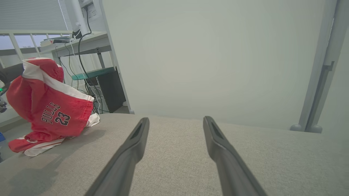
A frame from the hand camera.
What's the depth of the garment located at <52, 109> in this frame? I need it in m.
0.32m
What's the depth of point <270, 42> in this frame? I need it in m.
0.48m
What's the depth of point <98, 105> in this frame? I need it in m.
1.52m
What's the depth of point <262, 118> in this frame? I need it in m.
0.60m
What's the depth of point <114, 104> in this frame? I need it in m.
1.63m
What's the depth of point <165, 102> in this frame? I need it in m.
0.79m
